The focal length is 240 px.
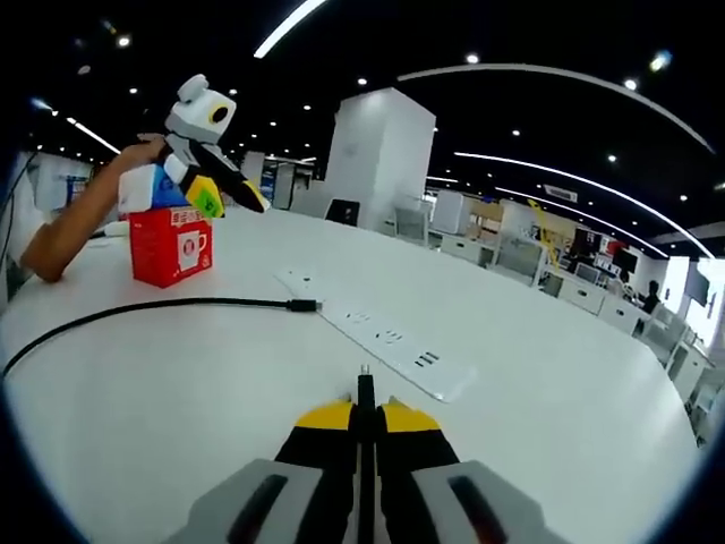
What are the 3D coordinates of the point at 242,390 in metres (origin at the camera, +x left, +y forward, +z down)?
(0.075, 0.123, 0.064)

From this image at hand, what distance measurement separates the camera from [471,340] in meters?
0.237

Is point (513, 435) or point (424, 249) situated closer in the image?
point (513, 435)

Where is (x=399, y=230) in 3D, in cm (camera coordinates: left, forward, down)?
(-36.4, 250.7, -59.2)

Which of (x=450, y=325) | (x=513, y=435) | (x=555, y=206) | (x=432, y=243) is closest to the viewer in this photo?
(x=513, y=435)

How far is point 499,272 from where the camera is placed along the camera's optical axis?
1766 millimetres

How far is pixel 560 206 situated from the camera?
4315 millimetres

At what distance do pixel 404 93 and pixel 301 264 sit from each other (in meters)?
3.579

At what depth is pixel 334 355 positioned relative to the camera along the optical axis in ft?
0.588

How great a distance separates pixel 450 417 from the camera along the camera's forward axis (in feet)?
0.434

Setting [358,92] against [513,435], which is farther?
[358,92]

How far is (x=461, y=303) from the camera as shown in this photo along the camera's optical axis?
0.342 metres

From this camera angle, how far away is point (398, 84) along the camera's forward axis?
2383mm

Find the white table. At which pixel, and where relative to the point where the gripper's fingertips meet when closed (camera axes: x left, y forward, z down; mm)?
(170, 385), offset (134, -24, 8)

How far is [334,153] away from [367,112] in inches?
30.24

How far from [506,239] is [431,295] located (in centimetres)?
174.5

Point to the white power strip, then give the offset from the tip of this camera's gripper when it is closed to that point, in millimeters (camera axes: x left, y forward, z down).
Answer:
[374,334], offset (3, 90, -10)

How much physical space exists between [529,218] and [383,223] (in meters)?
4.914

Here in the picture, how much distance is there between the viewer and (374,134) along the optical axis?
247.6cm
